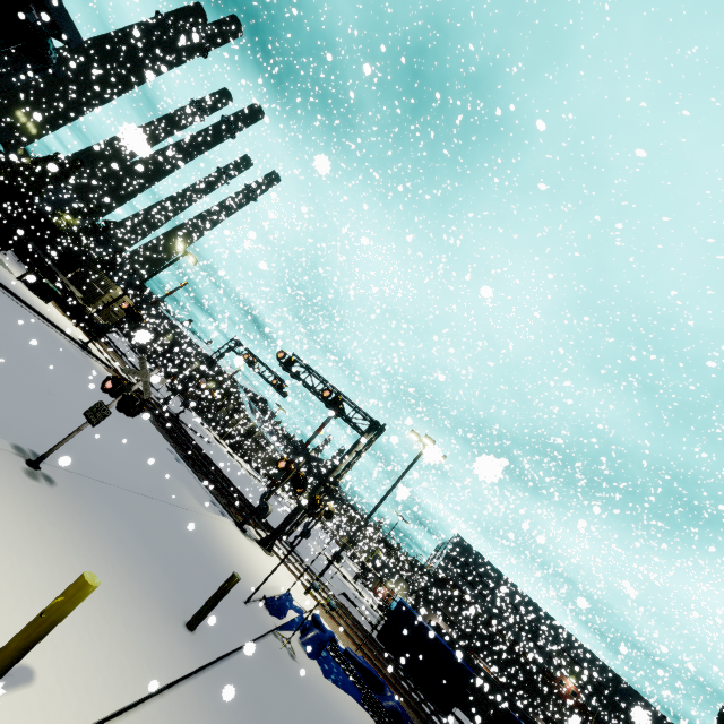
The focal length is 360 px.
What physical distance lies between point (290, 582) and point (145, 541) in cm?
1090

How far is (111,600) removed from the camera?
19.0 ft

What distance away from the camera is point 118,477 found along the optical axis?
10938 millimetres

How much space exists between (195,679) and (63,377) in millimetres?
13637

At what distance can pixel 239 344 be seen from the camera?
119 ft

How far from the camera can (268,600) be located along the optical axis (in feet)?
39.6

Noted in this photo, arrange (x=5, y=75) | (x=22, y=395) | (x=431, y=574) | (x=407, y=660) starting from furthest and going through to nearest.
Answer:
(x=431, y=574)
(x=5, y=75)
(x=407, y=660)
(x=22, y=395)

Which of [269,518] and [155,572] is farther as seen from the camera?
[269,518]

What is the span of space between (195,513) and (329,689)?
720 centimetres

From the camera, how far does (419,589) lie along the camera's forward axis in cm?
5159

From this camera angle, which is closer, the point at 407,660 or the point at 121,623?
the point at 121,623

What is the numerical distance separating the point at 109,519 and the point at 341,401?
14223 millimetres

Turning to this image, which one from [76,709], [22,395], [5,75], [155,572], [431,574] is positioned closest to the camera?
[76,709]

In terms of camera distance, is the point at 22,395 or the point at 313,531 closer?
the point at 22,395

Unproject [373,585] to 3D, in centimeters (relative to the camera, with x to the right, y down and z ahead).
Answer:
(196, 3682, 5966)

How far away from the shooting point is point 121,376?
25.4m

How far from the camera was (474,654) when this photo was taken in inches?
1906

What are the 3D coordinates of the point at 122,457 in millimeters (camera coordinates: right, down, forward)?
(-8453, 3377, 12789)

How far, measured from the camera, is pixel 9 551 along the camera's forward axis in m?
4.89

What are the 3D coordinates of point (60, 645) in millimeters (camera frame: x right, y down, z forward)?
(-3634, 3416, 4363)

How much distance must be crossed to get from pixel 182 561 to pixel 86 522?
301cm

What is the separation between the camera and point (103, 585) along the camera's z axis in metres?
5.90

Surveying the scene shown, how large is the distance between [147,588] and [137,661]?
189 cm
